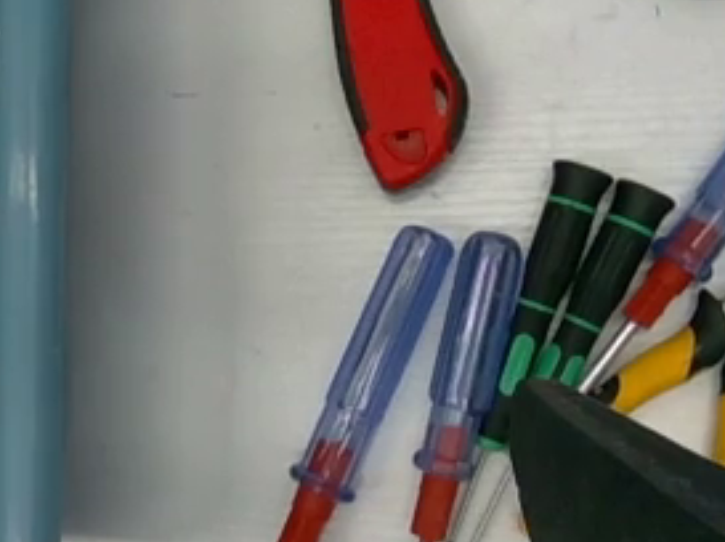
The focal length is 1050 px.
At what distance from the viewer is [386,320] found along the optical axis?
1.163 ft

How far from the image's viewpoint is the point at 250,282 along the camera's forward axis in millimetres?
372

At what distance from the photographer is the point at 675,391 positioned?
35.3 cm

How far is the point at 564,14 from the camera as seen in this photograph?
365 millimetres

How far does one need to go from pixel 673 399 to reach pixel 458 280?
77mm

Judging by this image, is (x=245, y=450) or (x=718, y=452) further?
(x=245, y=450)

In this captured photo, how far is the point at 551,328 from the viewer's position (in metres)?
0.35

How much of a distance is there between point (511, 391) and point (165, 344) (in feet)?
0.40

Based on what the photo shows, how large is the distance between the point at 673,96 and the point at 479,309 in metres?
0.10

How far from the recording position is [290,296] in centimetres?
37.0

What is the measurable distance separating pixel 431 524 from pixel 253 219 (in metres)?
0.12

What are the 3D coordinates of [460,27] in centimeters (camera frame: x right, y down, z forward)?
(3.3, -8.4, 36.9)

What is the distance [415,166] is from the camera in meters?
0.35

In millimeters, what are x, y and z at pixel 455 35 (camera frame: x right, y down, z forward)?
(31, -82, 369)

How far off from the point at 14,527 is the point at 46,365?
46 millimetres

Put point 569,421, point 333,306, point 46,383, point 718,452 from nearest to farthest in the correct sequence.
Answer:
point 569,421 → point 46,383 → point 718,452 → point 333,306

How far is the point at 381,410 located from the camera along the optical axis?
0.36 metres

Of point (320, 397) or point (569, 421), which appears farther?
point (320, 397)

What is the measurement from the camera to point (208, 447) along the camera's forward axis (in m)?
0.37

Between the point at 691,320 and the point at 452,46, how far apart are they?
0.12m

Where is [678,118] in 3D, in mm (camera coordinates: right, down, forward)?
(102, -50, 359)

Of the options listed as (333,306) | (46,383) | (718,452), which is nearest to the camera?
(46,383)

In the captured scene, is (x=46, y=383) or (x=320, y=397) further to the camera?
(x=320, y=397)
